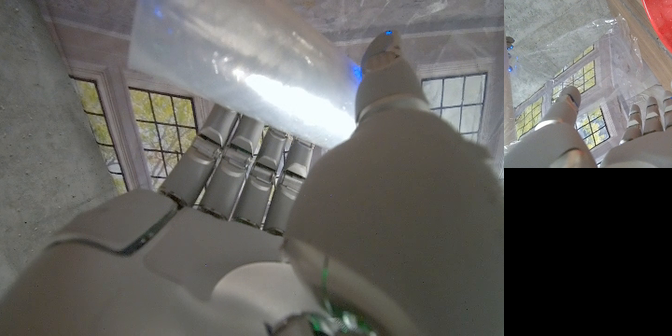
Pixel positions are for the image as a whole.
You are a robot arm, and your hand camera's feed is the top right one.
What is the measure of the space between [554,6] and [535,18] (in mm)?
121

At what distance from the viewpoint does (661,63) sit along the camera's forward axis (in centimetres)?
45.1

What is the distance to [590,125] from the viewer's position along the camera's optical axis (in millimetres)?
675

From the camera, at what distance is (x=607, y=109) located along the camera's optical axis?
26.48 inches

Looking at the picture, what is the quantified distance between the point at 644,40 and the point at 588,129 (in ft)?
1.366

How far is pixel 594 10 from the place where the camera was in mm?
968

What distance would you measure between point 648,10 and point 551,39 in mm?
879

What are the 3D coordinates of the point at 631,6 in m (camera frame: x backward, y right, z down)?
(-0.494, 0.146, -0.237)

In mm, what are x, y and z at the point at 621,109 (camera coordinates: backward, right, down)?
(-633, 146, 105)

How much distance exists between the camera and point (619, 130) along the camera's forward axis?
0.587m

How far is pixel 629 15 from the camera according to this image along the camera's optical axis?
22.59 inches

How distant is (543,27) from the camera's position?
984 mm

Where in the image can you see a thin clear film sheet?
(585, 59)

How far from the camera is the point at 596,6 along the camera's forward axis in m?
0.954
